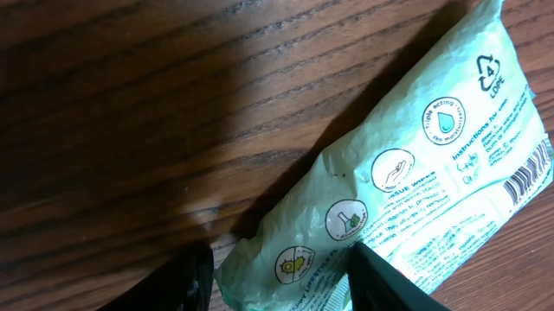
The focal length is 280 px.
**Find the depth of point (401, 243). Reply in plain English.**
About 9.4 centimeters from the camera.

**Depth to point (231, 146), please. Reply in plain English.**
That's 8.6 centimeters.

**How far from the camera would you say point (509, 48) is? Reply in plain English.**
Its depth is about 8.0 centimeters.

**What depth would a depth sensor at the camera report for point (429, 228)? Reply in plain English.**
9.4 centimeters or so.

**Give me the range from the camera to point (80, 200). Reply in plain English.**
Point (80, 200) sits about 7.9 centimeters away.

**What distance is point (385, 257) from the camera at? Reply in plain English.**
Close to 9.4 centimeters.

